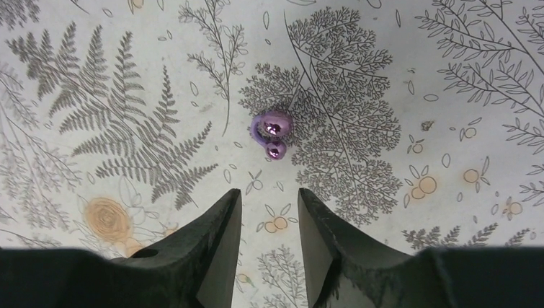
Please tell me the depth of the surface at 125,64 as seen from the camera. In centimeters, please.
19.4 centimeters.
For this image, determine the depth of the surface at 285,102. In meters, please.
0.186 meters.
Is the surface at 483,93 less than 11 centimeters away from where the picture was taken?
No.
